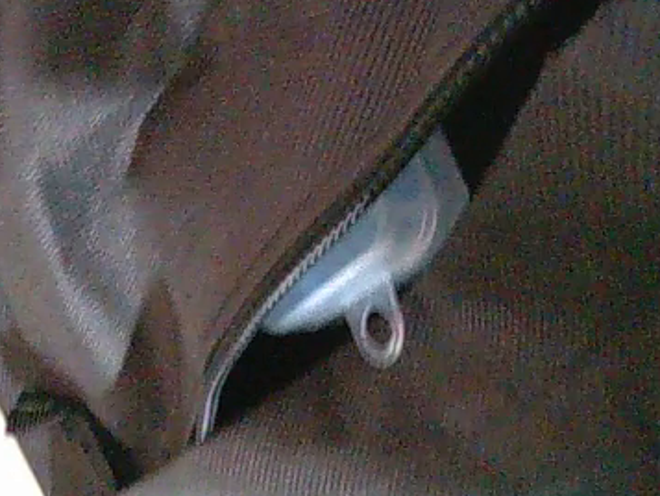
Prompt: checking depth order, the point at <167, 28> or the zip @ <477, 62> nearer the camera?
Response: zip @ <477, 62>

